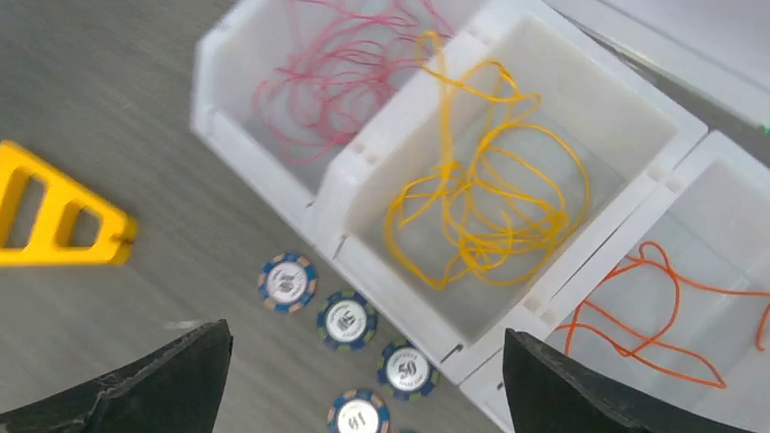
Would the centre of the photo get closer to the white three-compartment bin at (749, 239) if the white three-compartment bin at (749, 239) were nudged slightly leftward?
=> Yes
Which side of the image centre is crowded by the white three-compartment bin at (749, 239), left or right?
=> Right
